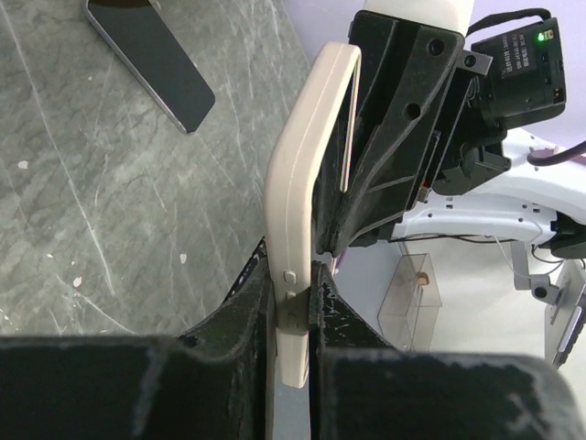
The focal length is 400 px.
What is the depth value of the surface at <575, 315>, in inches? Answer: 23.4 inches
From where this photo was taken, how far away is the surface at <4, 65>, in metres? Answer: 0.294 metres
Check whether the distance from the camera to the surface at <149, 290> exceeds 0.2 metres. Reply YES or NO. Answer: YES
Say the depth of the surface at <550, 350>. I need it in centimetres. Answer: 67.3 centimetres
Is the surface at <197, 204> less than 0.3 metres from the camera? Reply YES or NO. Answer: NO
